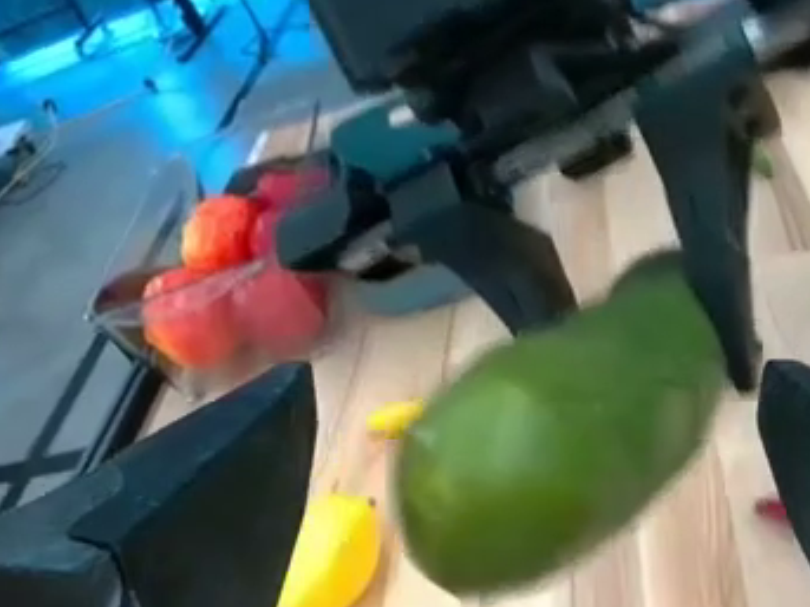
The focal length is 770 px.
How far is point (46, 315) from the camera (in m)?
2.659
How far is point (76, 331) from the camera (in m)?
2.491
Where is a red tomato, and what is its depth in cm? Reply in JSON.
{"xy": [185, 310], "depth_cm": 52.8}
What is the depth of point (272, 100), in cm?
342.4
